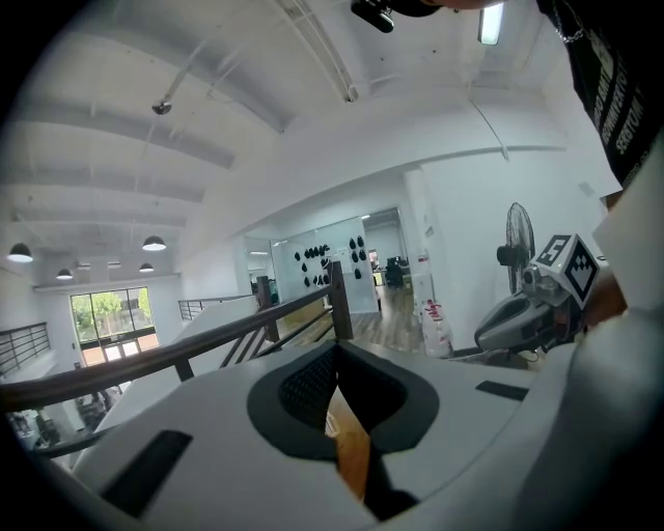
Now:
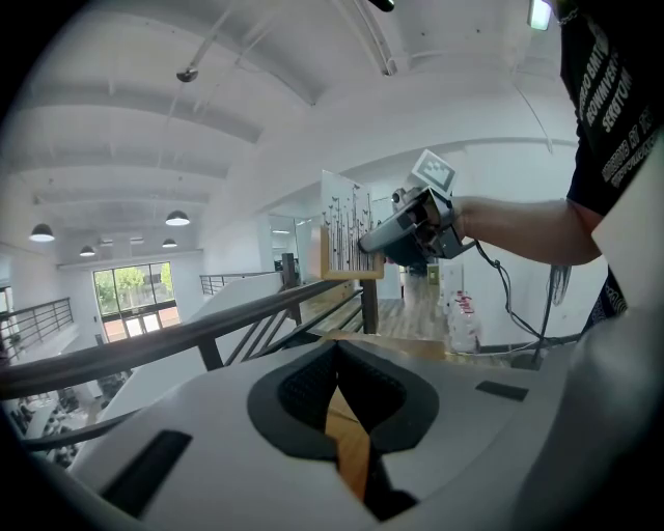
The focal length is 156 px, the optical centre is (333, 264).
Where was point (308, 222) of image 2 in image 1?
[284, 243]
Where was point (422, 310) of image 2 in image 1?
[398, 321]
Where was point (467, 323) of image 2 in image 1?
[438, 330]
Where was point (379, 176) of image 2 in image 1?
[349, 197]
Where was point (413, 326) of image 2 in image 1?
[389, 337]
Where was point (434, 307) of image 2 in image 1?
[410, 317]
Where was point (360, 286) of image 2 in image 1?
[330, 305]
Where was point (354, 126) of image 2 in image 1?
[318, 153]
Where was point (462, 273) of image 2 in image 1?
[431, 282]
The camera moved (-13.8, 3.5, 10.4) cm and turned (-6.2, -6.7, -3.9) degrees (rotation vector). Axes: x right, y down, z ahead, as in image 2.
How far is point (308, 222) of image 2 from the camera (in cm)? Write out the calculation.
Same point in image 1: (284, 243)
Lens distortion: small
With the camera's turn undone = (284, 243) rotated by (6.2, 6.7, 3.9) degrees = (305, 224)
Disparity in x = 305 - 308 = -3 px, too small to triangulate
Depth ≈ 443.9 cm
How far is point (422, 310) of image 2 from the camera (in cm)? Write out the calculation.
Same point in image 1: (398, 321)
Lens distortion: too large to triangulate
Depth ≈ 255.3 cm
